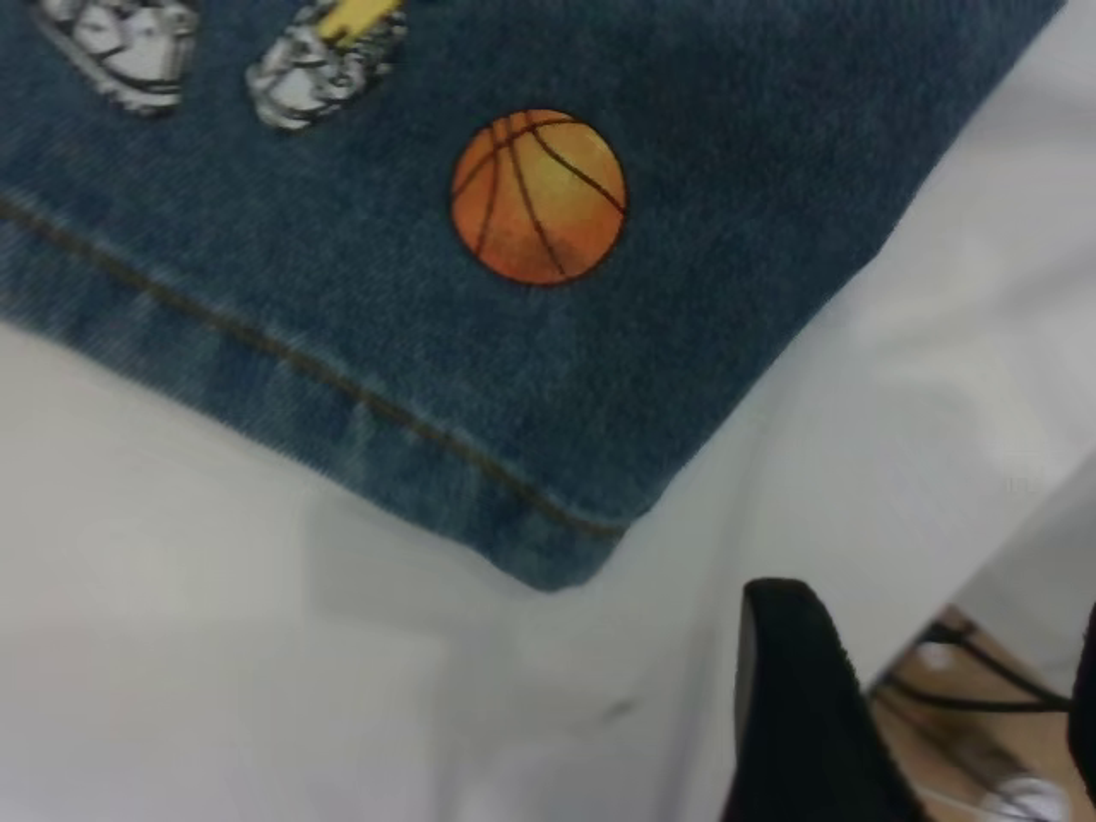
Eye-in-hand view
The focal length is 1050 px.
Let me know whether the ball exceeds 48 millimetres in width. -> no
